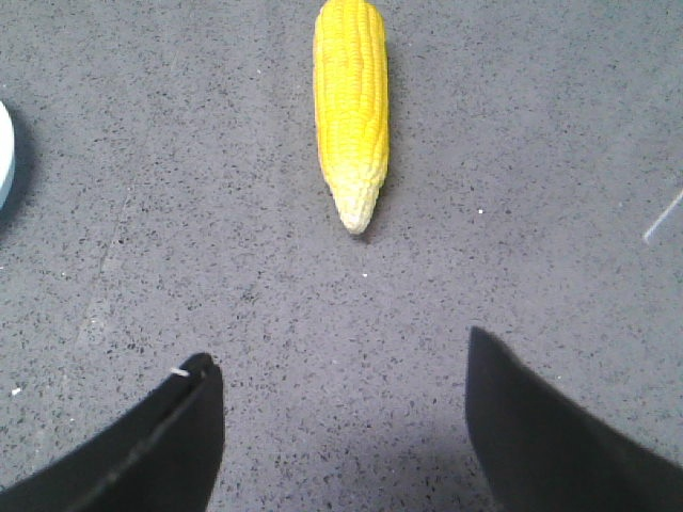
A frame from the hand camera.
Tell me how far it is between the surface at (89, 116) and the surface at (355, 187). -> Estimated: 19.7 cm.
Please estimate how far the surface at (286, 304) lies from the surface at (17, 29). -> Roughly 31.3 cm in a straight line.
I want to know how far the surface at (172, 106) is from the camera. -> Roughly 36.8 cm.
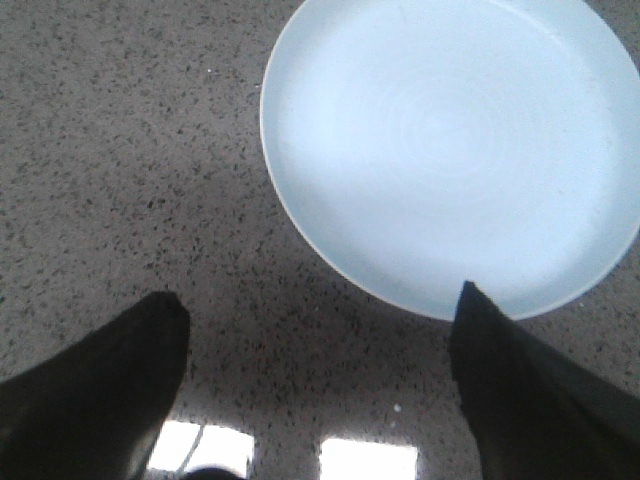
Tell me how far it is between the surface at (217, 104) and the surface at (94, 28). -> Estimated: 7.6 cm.
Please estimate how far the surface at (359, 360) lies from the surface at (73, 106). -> Roughly 18.3 cm in a straight line.
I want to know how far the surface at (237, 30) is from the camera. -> Roughly 25.9 cm.
